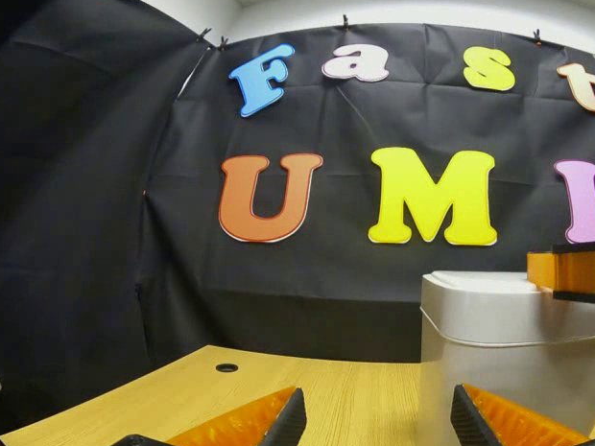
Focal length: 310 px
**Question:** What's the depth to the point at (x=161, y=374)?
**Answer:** 546 millimeters

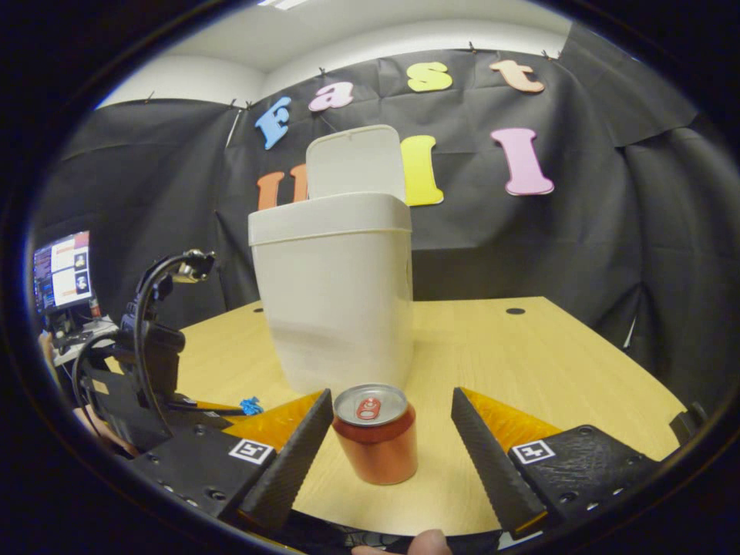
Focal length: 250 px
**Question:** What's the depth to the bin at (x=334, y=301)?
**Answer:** 274 millimeters

